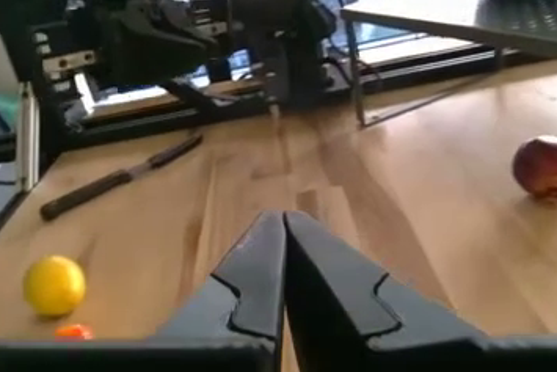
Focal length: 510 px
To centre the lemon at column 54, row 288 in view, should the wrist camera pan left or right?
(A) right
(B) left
B
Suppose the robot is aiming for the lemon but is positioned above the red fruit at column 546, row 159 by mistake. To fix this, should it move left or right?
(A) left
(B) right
A
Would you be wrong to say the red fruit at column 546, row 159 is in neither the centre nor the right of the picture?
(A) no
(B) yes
B
